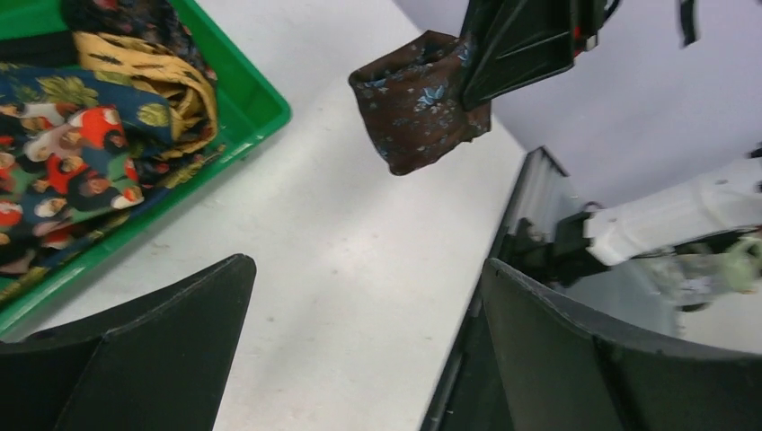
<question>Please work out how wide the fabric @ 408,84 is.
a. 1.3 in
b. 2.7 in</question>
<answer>b. 2.7 in</answer>
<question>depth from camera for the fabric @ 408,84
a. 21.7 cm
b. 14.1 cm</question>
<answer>a. 21.7 cm</answer>
